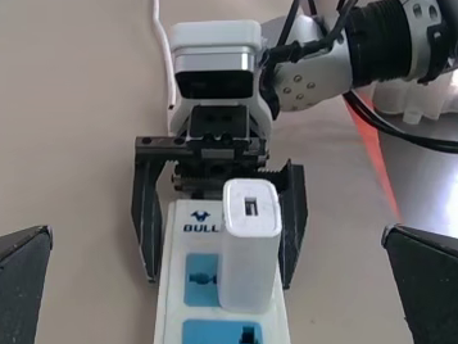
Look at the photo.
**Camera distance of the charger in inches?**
Depth: 7.9 in.

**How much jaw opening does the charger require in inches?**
About 0.9 in across.

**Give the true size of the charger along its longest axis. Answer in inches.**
It measures roughly 2.2 in.

